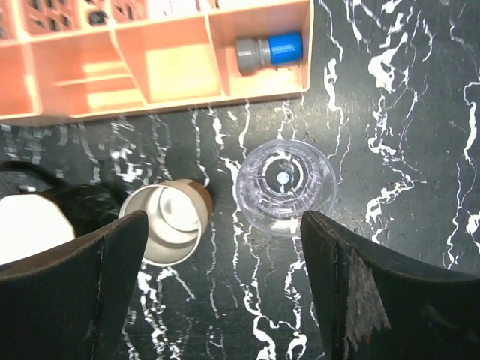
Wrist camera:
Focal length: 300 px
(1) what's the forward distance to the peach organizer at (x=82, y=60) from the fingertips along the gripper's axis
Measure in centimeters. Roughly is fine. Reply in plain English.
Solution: The axial distance from the jaws to the peach organizer at (x=82, y=60) is 22 cm.
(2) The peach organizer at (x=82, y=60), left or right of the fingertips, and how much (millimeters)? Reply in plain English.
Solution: Taken left-right from the claw, the peach organizer at (x=82, y=60) is located 156 mm to the left.
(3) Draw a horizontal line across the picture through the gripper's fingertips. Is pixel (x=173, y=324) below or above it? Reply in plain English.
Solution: Pixel (x=173, y=324) appears below the gripper's fingertips in the picture.
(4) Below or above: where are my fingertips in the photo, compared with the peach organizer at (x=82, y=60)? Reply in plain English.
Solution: The fingertips appear below the peach organizer at (x=82, y=60) in the photo.
